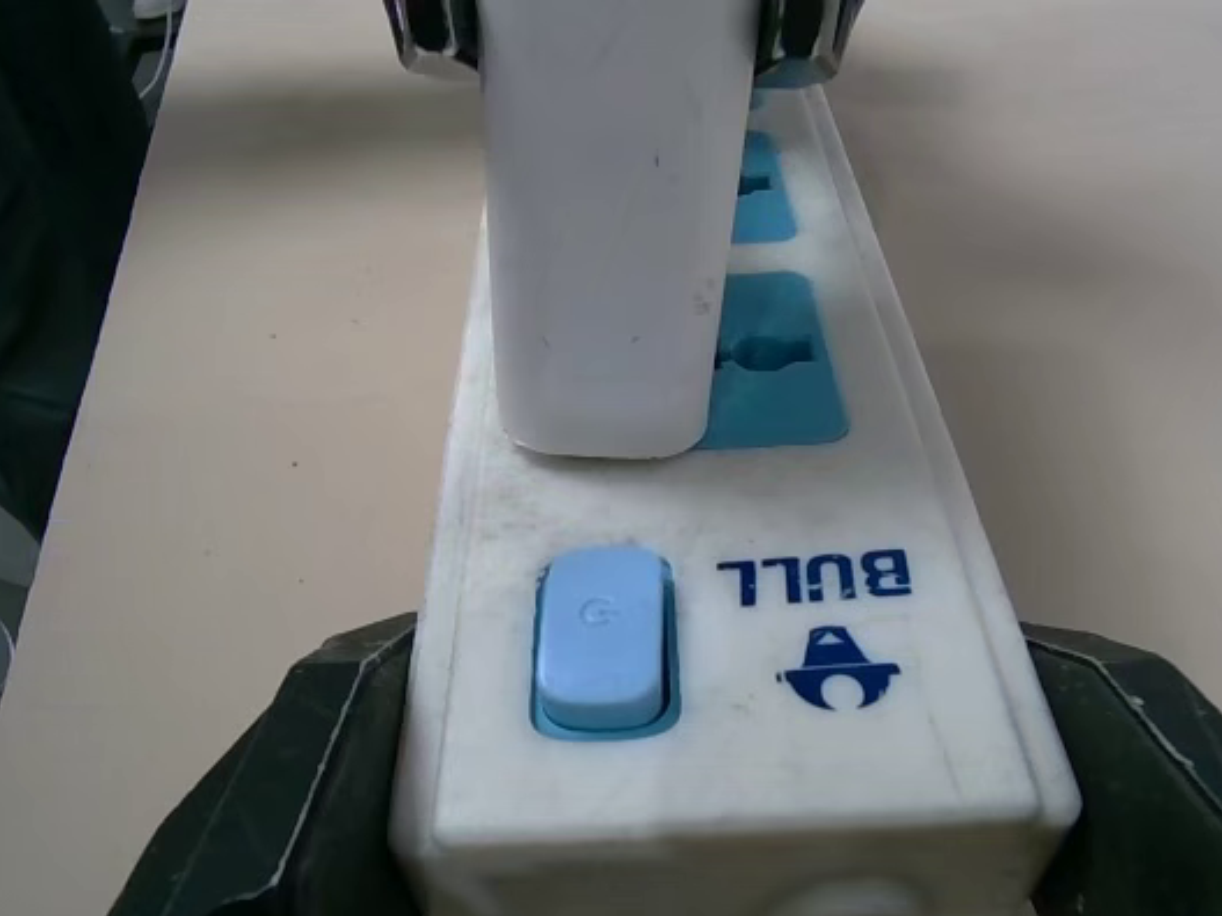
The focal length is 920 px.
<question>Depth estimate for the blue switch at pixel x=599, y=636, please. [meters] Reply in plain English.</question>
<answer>The camera is separated from the blue switch at pixel x=599, y=636 by 0.080 meters.</answer>
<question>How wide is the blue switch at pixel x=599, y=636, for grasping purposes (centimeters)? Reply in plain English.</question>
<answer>To grasp the blue switch at pixel x=599, y=636, the gripper must open about 1.2 centimeters.</answer>
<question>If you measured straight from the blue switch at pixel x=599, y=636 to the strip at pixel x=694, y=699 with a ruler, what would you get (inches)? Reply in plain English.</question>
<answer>Measured point to point, the blue switch at pixel x=599, y=636 and the strip at pixel x=694, y=699 are 0.4 inches apart.</answer>
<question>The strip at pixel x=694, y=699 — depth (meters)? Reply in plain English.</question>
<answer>The strip at pixel x=694, y=699 sits 0.079 meters from the camera.</answer>
